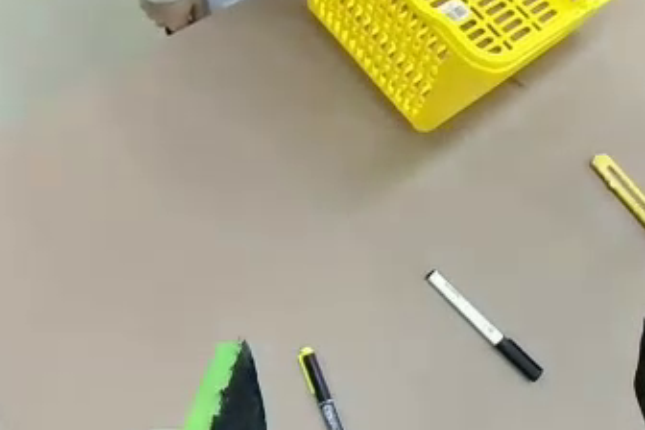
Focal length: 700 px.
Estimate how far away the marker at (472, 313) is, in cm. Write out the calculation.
Actual size: about 13.7 cm
Edges: (431, 273), (538, 378)
Size in the image = sqrt((538 - 431)^2 + (378 - 273)^2) = 150 px
Depth = focal length * actual size / size in the image = 700 * 13.7 / 150 = 63.9 cm
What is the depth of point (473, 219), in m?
0.654
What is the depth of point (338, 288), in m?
0.588
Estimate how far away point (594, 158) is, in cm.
72.5
